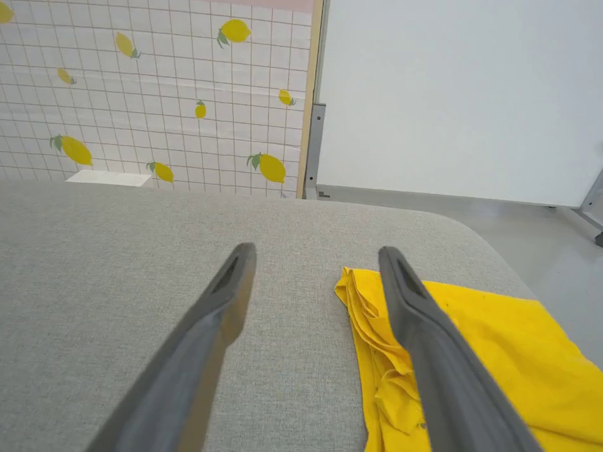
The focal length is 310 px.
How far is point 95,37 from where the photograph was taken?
76.7 cm

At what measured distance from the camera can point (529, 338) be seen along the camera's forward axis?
257mm

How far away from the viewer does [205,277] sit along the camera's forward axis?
0.31 meters

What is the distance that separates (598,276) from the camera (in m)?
0.99

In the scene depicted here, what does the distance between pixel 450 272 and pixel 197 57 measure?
78.5 centimetres

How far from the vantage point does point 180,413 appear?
0.192 ft

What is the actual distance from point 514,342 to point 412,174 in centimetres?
98.1

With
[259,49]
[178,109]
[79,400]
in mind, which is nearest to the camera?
[79,400]

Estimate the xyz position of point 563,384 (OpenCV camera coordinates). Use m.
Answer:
(0.203, 0.123, 0.230)

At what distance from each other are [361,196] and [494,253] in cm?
79.1

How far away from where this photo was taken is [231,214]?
1.380 feet

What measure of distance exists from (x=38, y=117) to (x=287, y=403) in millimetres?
1089

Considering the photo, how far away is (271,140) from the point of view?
914mm

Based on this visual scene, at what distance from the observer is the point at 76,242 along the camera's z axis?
13.12 inches

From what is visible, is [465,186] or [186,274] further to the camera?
[465,186]

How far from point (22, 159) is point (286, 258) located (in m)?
1.07

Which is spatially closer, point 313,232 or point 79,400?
point 79,400

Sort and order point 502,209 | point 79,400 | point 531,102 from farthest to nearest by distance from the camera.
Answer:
point 502,209 → point 531,102 → point 79,400

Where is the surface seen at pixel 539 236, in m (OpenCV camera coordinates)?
(0.913, 0.043, 1.161)

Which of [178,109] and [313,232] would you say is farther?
[178,109]

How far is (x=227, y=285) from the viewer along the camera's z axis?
0.296ft

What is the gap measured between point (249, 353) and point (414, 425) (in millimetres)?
128

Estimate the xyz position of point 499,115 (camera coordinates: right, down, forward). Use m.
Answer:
(0.675, -0.376, 1.036)
